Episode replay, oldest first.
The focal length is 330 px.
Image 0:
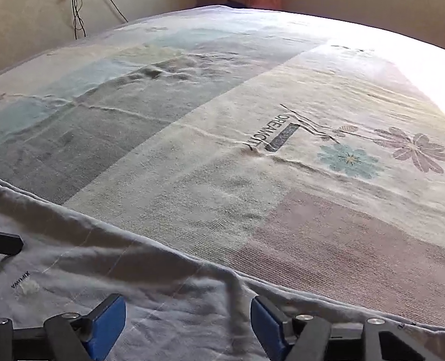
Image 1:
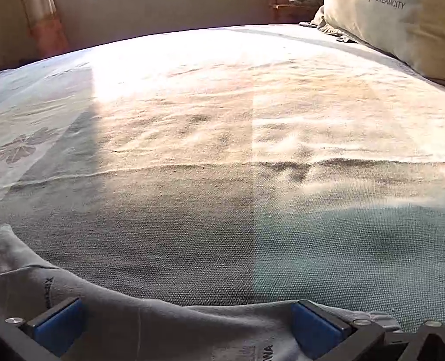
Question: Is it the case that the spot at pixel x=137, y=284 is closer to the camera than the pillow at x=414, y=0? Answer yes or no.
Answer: yes

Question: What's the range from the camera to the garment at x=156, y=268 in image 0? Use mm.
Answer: 211 mm

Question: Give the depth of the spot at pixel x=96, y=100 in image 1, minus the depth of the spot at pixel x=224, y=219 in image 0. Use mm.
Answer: 226 mm

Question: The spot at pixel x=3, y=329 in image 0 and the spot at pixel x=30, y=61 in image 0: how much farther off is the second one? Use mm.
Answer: 844 mm

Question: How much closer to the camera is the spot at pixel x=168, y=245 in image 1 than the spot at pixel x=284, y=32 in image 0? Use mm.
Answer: 724 mm

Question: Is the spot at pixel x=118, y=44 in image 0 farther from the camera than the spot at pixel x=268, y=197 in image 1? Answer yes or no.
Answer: yes

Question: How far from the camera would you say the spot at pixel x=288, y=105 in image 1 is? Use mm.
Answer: 380 mm

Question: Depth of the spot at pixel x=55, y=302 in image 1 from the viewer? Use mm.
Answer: 148 mm

